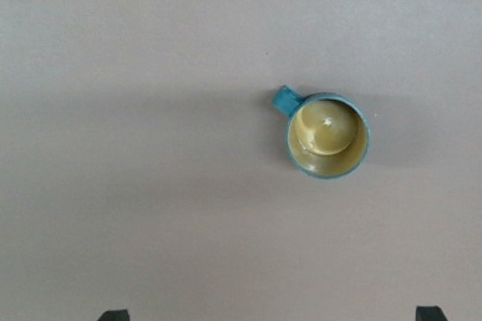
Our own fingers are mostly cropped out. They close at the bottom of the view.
**Question:** teleop check: sideways distance from claw to the cup, in centimeters? Just the number. Positive means right.
**Answer:** 3.7

**Question:** Vertical misalignment, gripper frame, to the cup: how much and which way, in centimeters? Just the number. Use signs: + is up.
**Answer:** 3.0

**Question:** which way in the cam pic up or down so the jaws face the small handle
**Answer:** up

**Question:** how much further does the gripper need to advance to be level with the small handle
Measure in centimeters. Just the number.
**Answer:** 37.5

**Question:** what's the forward distance to the cup from the fingertips along the approach axis
Measure in centimeters. Just the number.
**Answer:** 39.2

